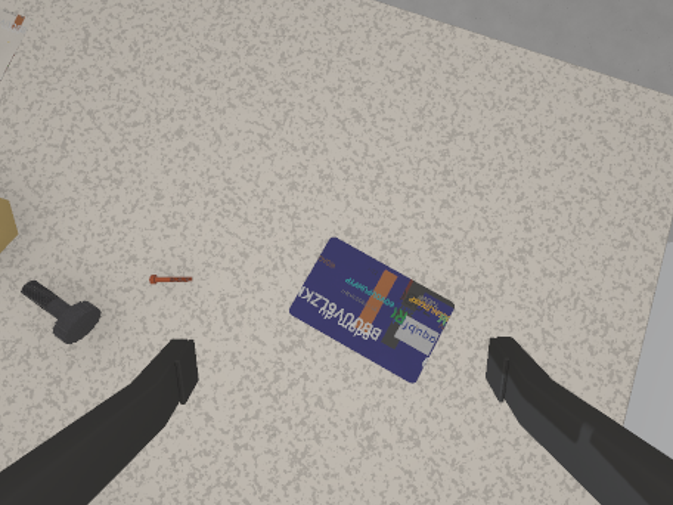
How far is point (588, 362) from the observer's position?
9.75 inches

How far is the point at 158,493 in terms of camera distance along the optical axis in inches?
9.37

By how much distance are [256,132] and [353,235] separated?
0.09 metres

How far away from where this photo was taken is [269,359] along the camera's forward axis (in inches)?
9.78

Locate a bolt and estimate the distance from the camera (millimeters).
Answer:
(157, 279), 251 millimeters

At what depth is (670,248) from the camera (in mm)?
508

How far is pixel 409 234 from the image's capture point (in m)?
0.26

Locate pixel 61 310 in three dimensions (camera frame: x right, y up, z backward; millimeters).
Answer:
(-152, -32, -236)

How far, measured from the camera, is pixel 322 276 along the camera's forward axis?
254mm

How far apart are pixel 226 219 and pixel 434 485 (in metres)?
0.20

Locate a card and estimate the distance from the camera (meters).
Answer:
(372,309), 0.251 meters

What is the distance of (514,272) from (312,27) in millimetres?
204

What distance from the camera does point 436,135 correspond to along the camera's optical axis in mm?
268

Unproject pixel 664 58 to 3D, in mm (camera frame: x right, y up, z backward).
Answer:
(778, 459, -988)

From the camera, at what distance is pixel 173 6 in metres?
0.28

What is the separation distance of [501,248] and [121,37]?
0.28 metres
